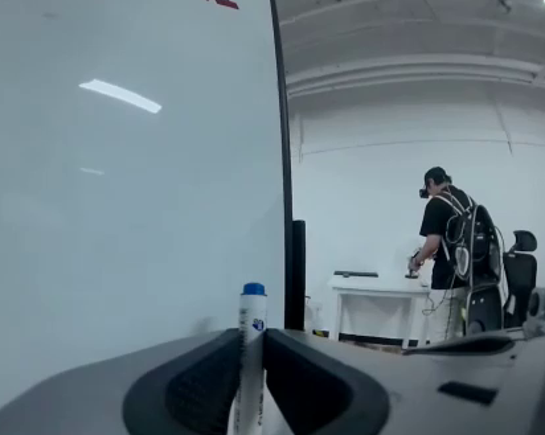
Determine whether pixel (323, 93) is positioned at a distance of less than 400 centimeters from the camera. (yes/no)
yes

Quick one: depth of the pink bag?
no pink bag visible

Compared with the whiteboard marker, is pixel (340, 323) closer to the camera? (yes/no)
no

What is the distance between the camera and pixel (199, 144)?
13.4 centimeters

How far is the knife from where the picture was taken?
not in view

